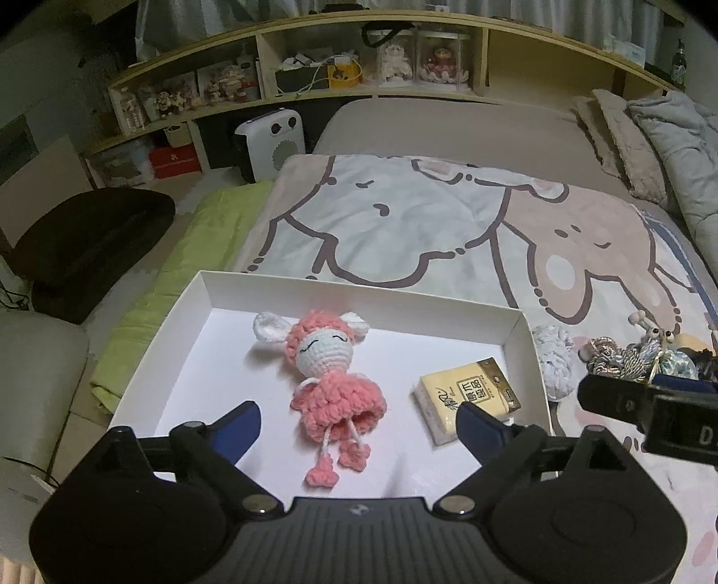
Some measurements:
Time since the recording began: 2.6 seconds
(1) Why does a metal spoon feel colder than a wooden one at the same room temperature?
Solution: Metal conducts heat away from your hand faster than wood does.
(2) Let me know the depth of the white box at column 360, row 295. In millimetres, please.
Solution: Roughly 299mm
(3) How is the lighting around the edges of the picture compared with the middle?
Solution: Darker at the edges
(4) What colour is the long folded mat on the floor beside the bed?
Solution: Light green
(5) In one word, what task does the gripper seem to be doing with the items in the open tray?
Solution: Sorting
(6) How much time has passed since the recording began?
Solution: 2.6 seconds
